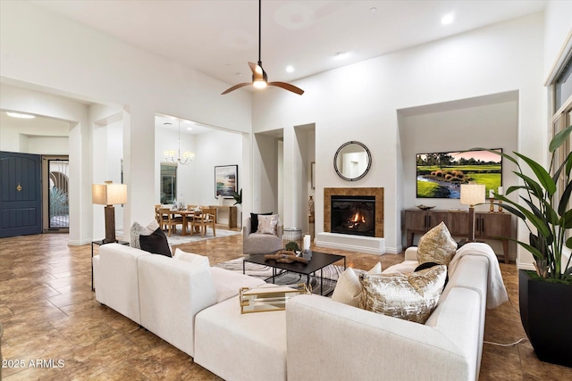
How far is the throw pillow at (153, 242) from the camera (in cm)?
272.9
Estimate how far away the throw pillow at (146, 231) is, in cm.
290.0
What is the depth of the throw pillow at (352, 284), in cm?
154.5
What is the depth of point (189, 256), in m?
2.363
